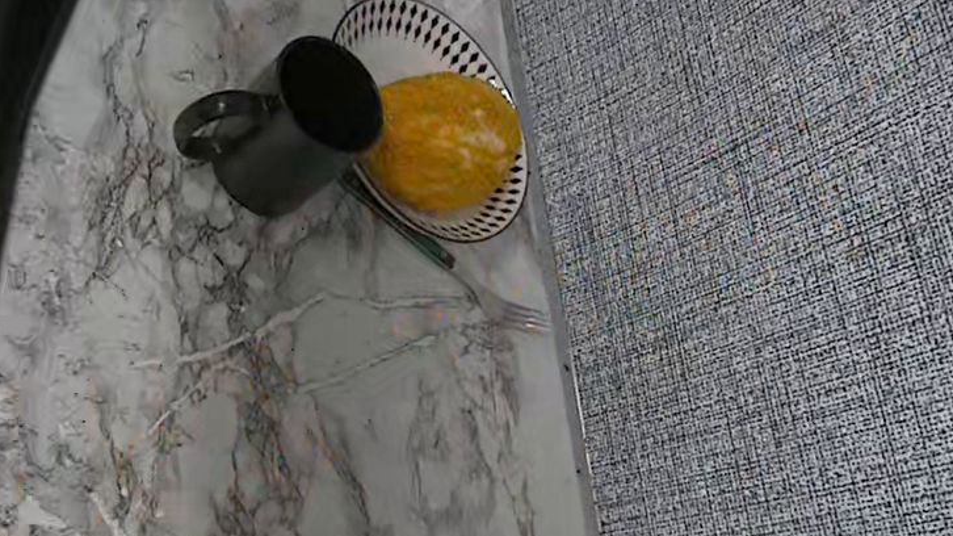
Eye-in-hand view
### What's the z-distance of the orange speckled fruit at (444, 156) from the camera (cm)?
Its depth is about 67.2 cm.

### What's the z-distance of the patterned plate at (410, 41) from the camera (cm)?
Its depth is about 75.3 cm.

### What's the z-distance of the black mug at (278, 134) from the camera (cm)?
Its depth is about 55.5 cm.

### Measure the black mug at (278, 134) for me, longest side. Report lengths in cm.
I make the black mug at (278, 134) about 12.2 cm.

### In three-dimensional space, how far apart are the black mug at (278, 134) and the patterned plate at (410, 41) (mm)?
My estimate is 239 mm.

